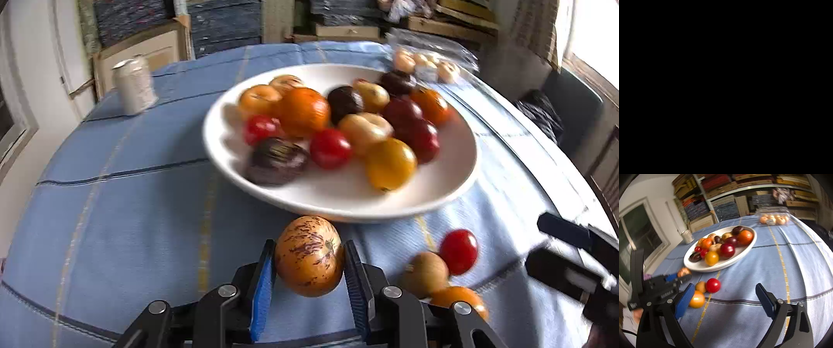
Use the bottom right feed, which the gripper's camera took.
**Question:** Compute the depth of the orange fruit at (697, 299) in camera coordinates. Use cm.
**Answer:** 14.2 cm.

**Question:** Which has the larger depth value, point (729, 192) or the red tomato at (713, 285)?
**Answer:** Point (729, 192).

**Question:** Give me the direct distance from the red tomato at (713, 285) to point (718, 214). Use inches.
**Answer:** 55.3 in.

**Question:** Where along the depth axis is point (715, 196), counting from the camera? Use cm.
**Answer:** 100.4 cm.

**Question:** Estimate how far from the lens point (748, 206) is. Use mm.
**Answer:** 1095 mm.

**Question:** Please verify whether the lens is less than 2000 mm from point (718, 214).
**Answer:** Yes.

